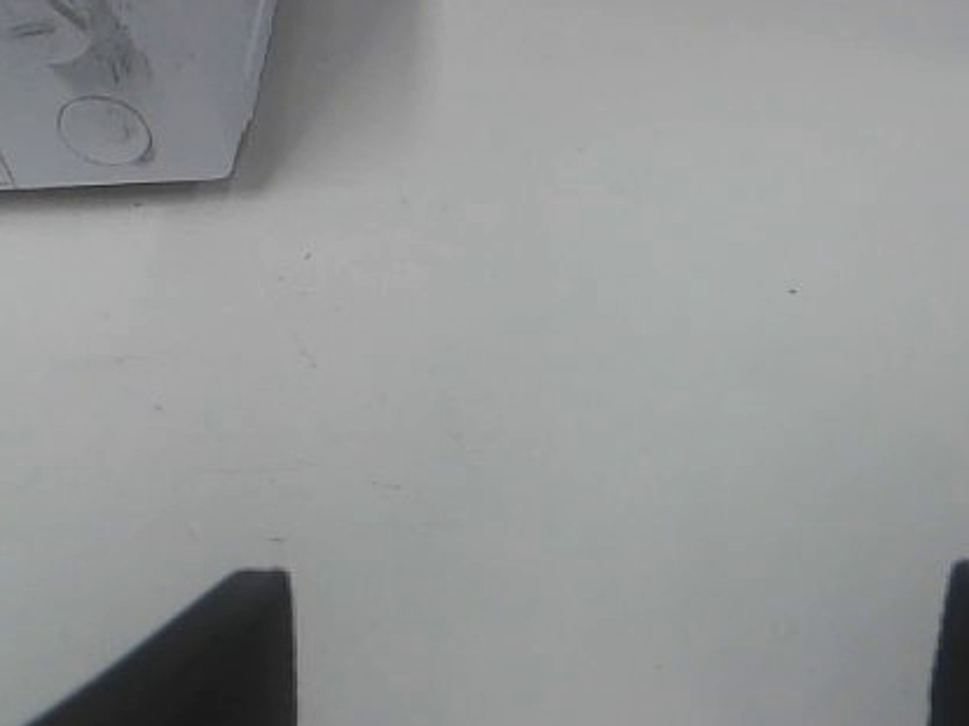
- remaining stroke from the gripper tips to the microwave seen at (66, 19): 351 millimeters
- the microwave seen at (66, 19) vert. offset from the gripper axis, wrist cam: 29 millimeters up
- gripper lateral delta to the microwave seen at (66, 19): 195 millimeters to the left
